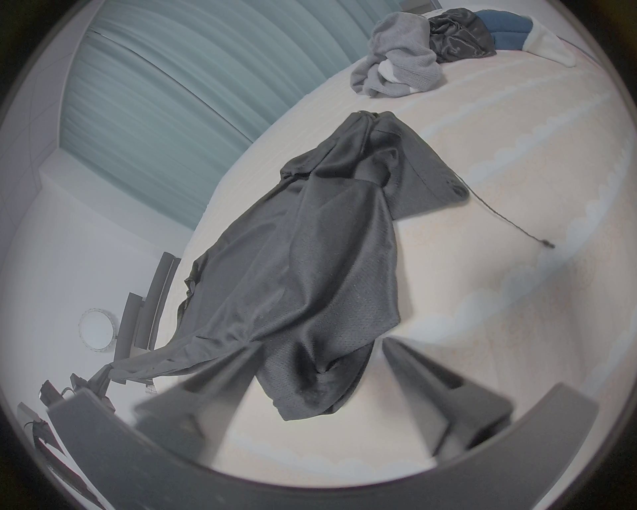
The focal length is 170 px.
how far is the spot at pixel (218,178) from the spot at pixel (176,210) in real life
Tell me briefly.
About 88.7 cm apart.

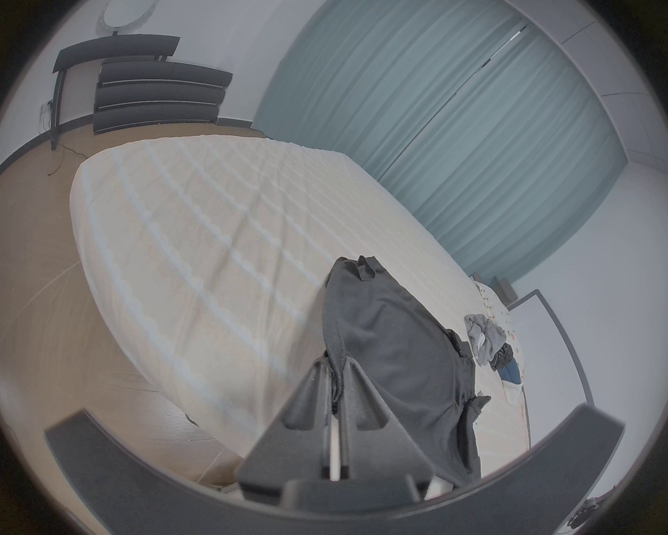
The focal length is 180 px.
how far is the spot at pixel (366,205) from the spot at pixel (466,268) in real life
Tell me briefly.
About 147.0 cm apart.

